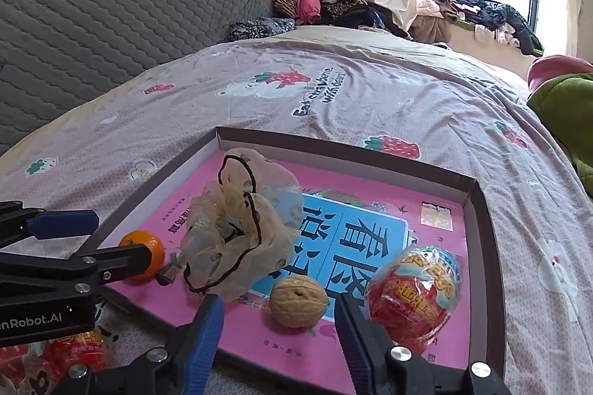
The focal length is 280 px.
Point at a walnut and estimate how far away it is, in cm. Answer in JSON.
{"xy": [299, 302], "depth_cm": 15.3}
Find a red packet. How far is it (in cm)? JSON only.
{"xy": [73, 352], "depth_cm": 11.2}
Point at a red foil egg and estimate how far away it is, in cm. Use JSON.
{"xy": [414, 295], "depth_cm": 13.0}
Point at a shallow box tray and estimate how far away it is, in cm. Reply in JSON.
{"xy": [485, 237], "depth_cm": 18.6}
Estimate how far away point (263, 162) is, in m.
0.190
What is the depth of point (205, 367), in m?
0.087
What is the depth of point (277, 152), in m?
0.299
